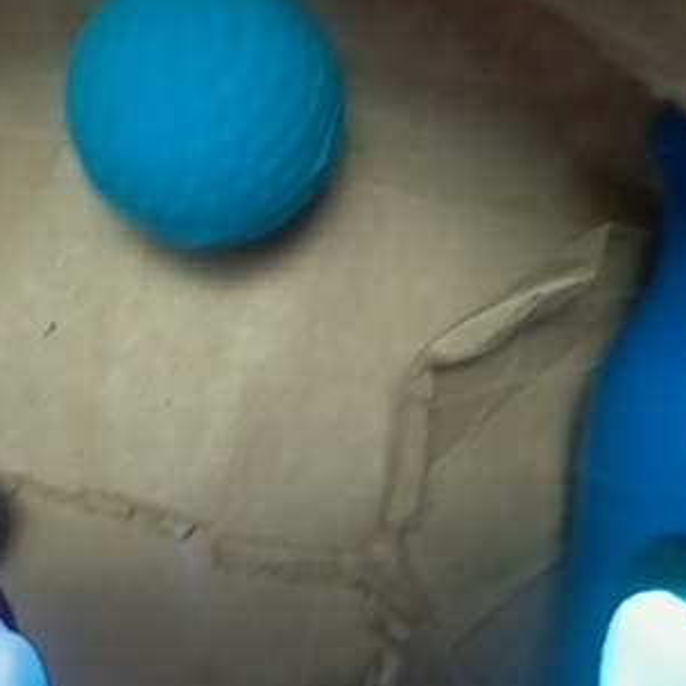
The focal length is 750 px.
the teal-blue ball at (x=207, y=84) real width: 4.0cm
